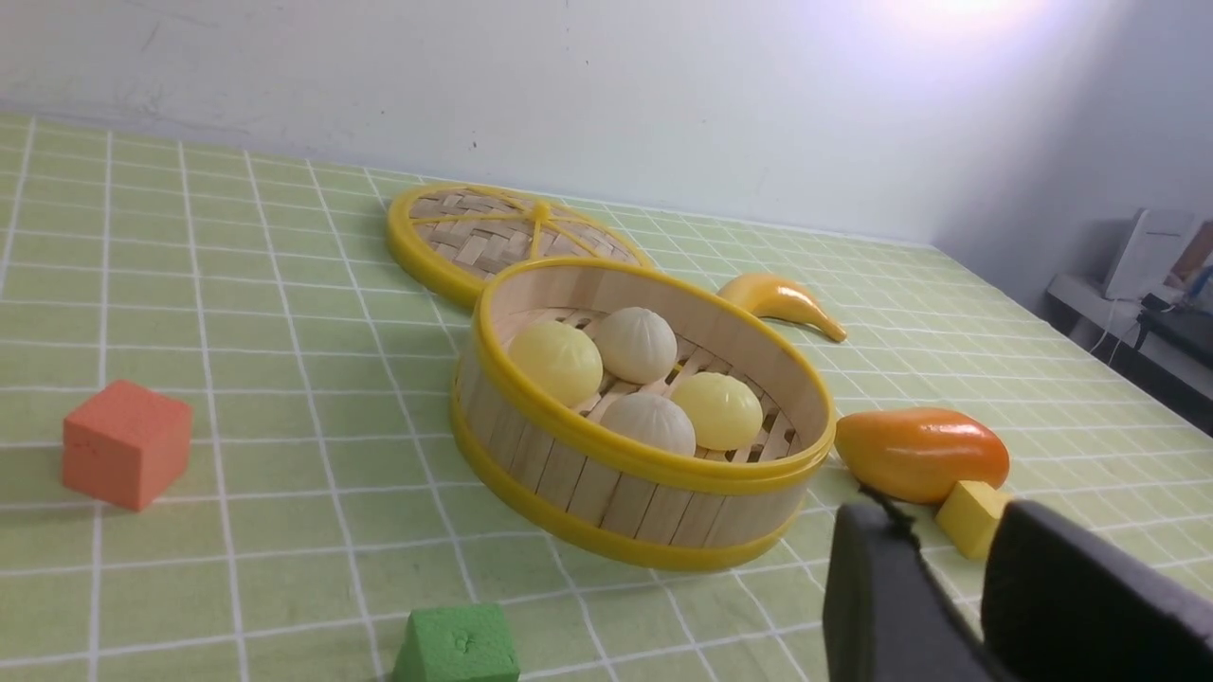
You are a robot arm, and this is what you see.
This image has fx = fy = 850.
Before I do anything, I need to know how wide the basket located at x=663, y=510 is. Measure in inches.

I'd put it at 7.6 in.

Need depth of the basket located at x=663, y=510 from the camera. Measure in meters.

About 0.419 m from the camera.

